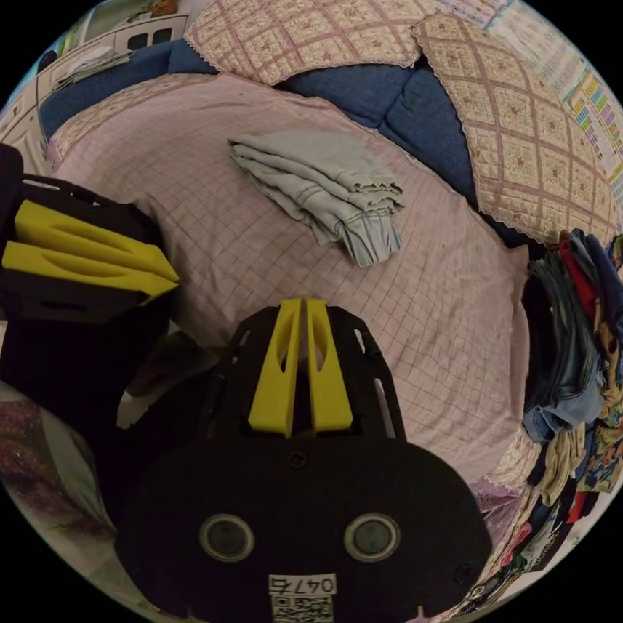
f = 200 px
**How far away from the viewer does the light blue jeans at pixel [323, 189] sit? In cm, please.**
Approx. 19.7 cm.

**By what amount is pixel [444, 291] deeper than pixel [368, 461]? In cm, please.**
Approx. 23.0 cm.

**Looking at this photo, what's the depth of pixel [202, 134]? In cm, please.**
Approx. 25.0 cm.

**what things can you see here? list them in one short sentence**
there are folded pale pants on a pink cloth, blue cushions with patterned covers, a pile of clothes, and black grippers with yellow fingers.

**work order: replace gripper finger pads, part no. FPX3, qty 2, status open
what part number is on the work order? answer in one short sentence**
the part number is FPX3.

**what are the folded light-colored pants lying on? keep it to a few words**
a pink checkered cloth

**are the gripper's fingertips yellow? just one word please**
yes

